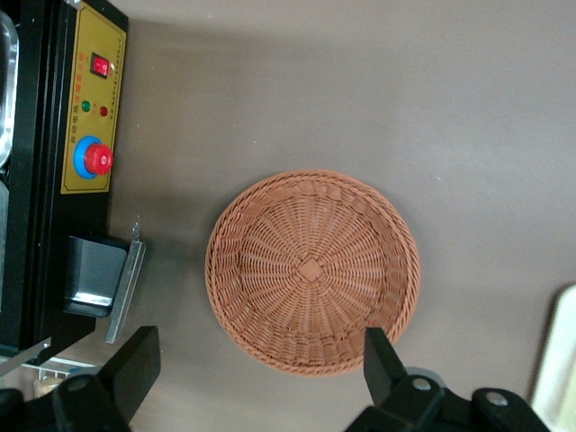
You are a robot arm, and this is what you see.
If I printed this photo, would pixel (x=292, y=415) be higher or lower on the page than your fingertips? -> lower
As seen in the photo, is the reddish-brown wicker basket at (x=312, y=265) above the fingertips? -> yes
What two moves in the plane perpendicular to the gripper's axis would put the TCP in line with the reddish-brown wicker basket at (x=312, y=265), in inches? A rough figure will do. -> right: 2 and down: 3
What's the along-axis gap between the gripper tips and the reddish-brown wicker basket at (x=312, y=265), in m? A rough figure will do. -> 0.34
